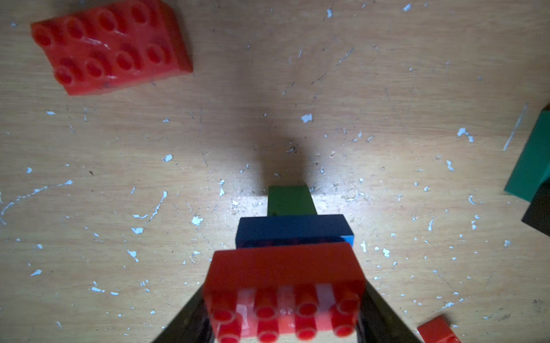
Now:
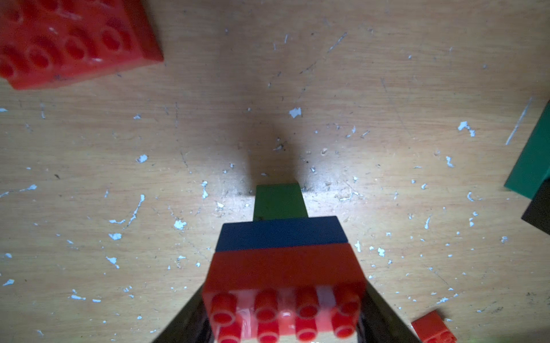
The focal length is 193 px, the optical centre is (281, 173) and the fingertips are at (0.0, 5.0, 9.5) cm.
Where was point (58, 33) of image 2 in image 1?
[111, 49]
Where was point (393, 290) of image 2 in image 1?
[399, 292]
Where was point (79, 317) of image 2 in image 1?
[97, 310]
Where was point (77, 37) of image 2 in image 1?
[126, 52]
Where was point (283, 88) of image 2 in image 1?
[296, 96]
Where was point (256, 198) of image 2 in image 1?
[269, 197]
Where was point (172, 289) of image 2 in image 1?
[185, 284]
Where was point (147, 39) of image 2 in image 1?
[180, 54]
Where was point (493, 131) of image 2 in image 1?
[490, 137]
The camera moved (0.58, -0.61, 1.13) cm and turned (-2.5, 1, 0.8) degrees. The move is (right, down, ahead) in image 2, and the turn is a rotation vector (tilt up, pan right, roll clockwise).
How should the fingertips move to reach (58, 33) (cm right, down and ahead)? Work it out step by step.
Same point in image 1: (111, 49)
Lens distortion: small
With the camera's turn undone = (111, 49) rotated by (2.5, -1, -0.8) degrees = (98, 37)
Parallax in x = 98 − 58 = 40 px
Pixels from centre = 98 − 281 = -183 px
Depth = (focal length × move right − pixels from centre × move ahead) ÷ parallax = (193 × 0.58 − (-183) × 1.13) ÷ 40 = (111.94 − (-206.79)) ÷ 40 = 318.73 ÷ 40 = 8.0 cm
Right of the camera ≈ -9.2 cm
Down from the camera ≈ -5.4 cm
From the fingertips = (right, down, depth) − fingertips = (-9.2, -5.4, 8.0) − (0.0, 5.0, 9.5) = (-9.2, -10.4, -1.5) cm
Is that point where the fingertips would close? no
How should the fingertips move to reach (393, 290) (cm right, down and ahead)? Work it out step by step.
Same point in image 1: (399, 292)
Lens distortion: small
With the camera's turn undone = (399, 292) rotated by (2.5, -1, -0.8) degrees = (393, 278)
Parallax in y = 278 − 290 = -12 px
Pixels from centre = 278 − 173 = 105 px
Depth = (focal length × move down − pixels from centre × move ahead) ÷ parallax = (193 × (-0.61) − 105 × 1.13) ÷ (-12) = (-117.73 − 118.65) ÷ (-12) = -236.38 ÷ (-12) = 19.7 cm
Right of the camera ≈ 11.4 cm
Down from the camera ≈ 11.1 cm
From the fingertips = (right, down, depth) − fingertips = (11.4, 11.1, 19.7) − (0.0, 5.0, 9.5) = (11.4, 6.1, 10.2) cm
Is that point where the fingertips would close? no
